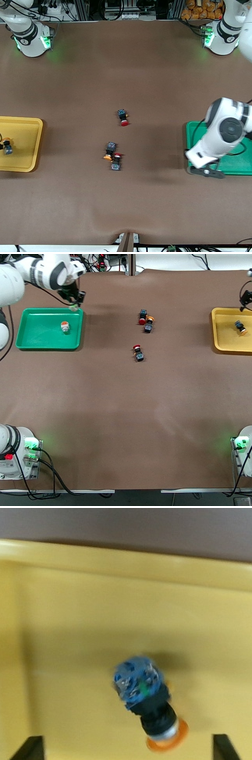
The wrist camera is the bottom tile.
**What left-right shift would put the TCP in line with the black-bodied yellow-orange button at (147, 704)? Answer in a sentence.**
Measured left/right from the fingertips, the black-bodied yellow-orange button at (147, 704) sits 0.011 m right.

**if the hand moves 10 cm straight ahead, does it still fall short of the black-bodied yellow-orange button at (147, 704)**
No.

